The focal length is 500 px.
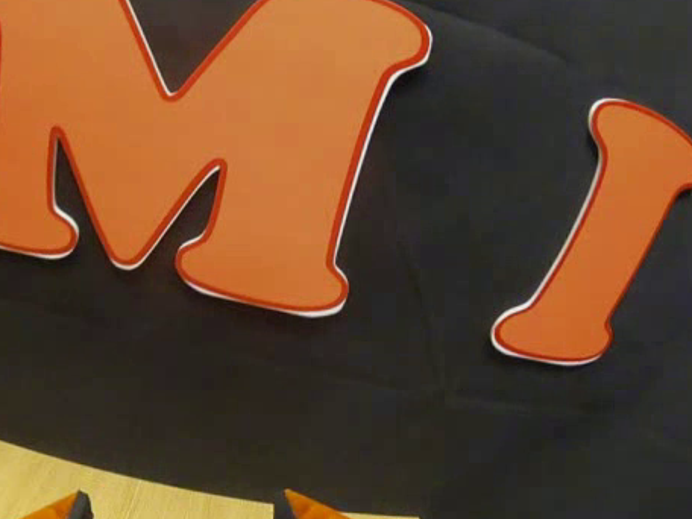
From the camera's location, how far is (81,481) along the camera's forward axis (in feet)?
1.725

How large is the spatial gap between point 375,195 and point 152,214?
0.178 metres

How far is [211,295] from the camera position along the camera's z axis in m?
0.403

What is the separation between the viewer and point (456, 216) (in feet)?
1.287

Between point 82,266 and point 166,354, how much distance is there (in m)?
0.127

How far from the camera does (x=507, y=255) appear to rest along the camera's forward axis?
0.411 m

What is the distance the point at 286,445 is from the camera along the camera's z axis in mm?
502

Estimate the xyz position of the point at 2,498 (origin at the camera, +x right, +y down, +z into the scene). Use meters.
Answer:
(-0.417, 0.356, 0.437)

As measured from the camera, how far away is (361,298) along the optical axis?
0.419m

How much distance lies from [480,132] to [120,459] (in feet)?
1.902

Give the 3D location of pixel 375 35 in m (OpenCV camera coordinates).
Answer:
(0.035, -0.181, 0.321)

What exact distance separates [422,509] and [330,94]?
0.576 meters

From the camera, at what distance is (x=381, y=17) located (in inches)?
12.43

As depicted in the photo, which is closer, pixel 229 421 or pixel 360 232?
pixel 360 232

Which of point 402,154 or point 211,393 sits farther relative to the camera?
point 211,393

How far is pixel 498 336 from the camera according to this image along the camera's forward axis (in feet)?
1.472

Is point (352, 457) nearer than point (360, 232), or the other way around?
point (360, 232)

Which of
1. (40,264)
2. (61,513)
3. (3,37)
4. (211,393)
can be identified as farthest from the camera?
(211,393)

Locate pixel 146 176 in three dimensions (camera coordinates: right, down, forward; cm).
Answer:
(-15.1, -7.5, 35.0)

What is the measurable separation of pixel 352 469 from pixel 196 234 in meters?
0.364

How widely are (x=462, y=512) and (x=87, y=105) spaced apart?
0.703m

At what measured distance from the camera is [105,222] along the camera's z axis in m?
0.366

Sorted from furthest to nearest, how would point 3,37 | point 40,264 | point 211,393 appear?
point 211,393 > point 40,264 > point 3,37
